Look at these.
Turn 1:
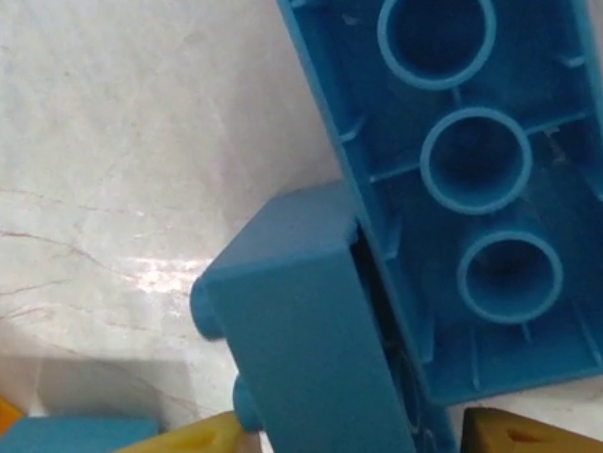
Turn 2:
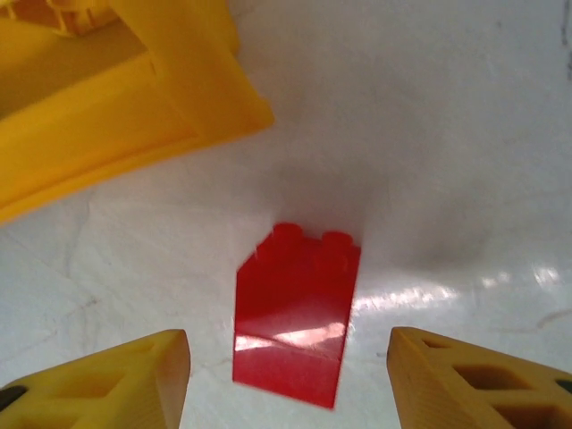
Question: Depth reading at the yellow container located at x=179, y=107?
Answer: Depth: 2.8 inches.

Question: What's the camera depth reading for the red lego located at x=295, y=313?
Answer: Somewhere near 3.6 inches.

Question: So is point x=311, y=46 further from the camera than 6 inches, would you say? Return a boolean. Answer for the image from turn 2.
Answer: False

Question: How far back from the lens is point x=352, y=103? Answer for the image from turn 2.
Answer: Estimated at 4.0 inches.

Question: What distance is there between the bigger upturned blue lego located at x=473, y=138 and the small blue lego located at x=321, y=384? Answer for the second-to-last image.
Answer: 1.5 inches

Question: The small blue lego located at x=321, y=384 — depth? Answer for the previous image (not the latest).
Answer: Somewhere near 2.8 inches.

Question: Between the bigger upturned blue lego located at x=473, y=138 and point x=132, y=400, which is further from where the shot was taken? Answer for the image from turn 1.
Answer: Point x=132, y=400 is the farther one.

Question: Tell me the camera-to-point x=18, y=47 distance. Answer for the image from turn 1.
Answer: About 3.9 inches.

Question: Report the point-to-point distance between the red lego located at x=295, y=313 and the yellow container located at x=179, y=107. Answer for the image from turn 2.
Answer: I get 2.3 inches.

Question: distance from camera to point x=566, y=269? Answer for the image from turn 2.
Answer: The depth is 3.9 inches.

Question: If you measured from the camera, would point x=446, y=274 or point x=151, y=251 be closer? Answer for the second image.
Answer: Point x=446, y=274 sits closer.

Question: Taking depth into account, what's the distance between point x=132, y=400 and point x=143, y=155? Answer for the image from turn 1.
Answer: Straight line: 2.1 inches.

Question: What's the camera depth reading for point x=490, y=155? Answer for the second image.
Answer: It's 3.8 inches away.

